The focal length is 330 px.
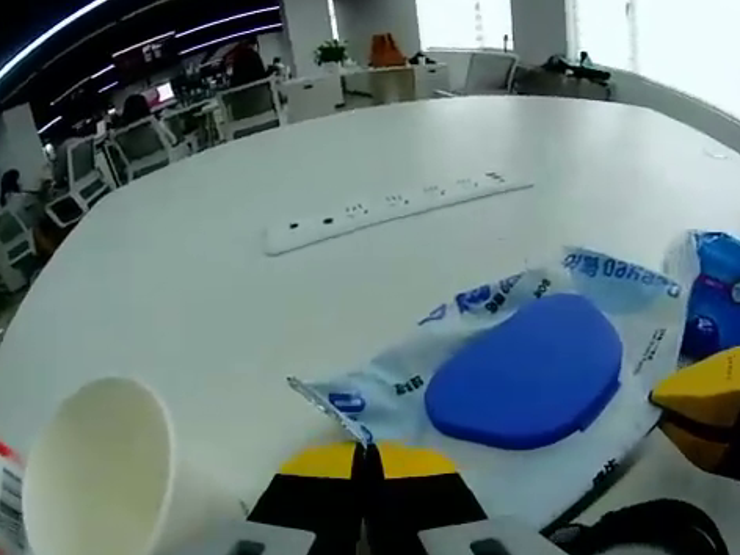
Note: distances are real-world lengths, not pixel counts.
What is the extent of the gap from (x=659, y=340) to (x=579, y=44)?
3018mm

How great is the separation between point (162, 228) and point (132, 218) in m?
0.163

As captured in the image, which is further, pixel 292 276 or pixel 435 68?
pixel 435 68

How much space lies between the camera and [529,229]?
0.265 meters

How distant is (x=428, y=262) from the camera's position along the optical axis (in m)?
0.248

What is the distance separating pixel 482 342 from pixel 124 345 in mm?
277

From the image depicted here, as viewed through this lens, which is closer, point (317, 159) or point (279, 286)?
point (279, 286)

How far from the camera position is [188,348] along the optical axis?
0.695 ft

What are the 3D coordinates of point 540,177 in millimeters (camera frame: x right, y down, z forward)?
(204, -122, 351)

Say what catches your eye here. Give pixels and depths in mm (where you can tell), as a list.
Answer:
- table (350, 155): 491 mm
- power strip (394, 209): 324 mm
- paper cup (105, 488)
- wipes packet (529, 369): 141 mm

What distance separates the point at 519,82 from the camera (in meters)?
2.129

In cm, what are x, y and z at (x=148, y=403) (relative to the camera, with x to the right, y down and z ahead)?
(-7.1, 3.9, 8.2)

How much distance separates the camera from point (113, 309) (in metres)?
0.269

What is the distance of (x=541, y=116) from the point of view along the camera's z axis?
623 millimetres

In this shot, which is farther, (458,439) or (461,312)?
(461,312)

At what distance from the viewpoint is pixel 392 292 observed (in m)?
0.228

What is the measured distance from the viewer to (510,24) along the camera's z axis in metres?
2.323

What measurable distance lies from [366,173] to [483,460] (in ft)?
1.208
